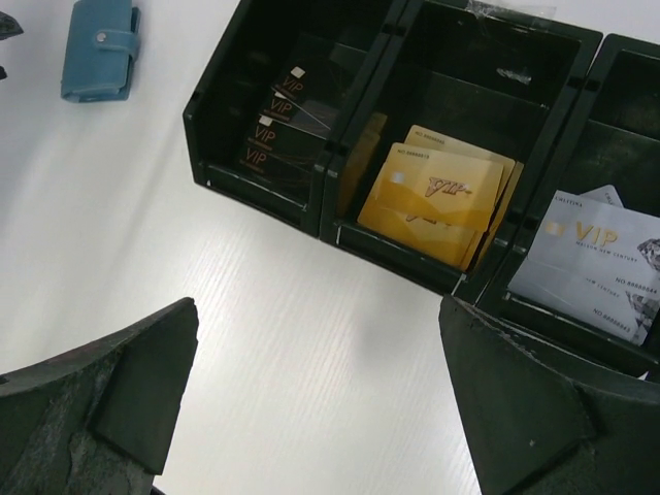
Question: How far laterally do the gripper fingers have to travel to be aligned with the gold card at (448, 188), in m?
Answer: 0.095m right

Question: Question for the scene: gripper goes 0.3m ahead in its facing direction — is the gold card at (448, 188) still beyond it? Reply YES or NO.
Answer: NO

